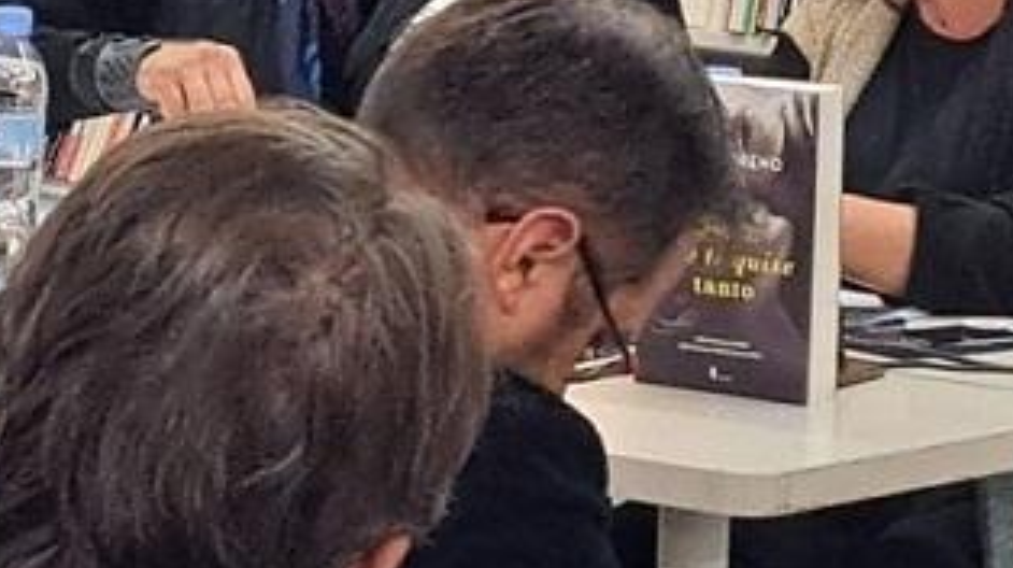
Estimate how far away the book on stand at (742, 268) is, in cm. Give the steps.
Opposite edges: (777, 80), (731, 395)
Actual size ~ 24.7 cm
Apparent size = sqrt((777 - 731)**2 + (395 - 80)**2) = 318 px
Focal length ~ 3560 px
Depth = focal length * actual size / apparent size = 3560 * 24.7 / 318 = 276.5 cm
